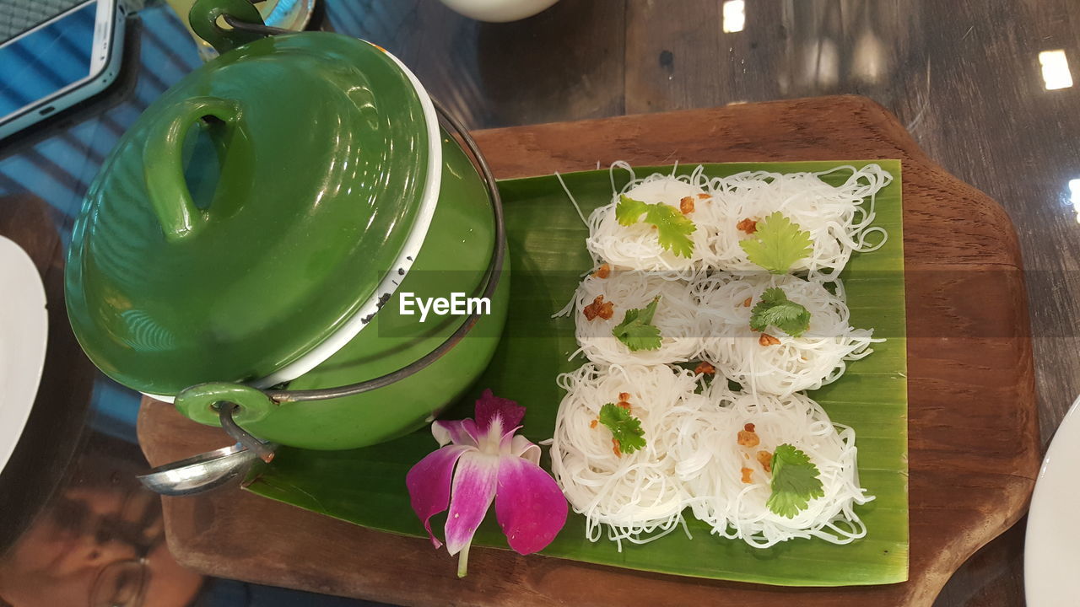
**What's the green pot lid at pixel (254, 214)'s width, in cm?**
I'd put it at 13.2 cm.

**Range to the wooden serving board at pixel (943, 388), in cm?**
That's 28.1 cm.

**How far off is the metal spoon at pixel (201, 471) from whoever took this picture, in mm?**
Roughly 266 mm from the viewpoint.

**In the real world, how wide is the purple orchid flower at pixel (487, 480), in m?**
0.065 m, roughly.

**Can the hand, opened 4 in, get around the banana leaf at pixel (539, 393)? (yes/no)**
No.

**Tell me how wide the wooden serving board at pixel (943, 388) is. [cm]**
roughly 21.4 cm

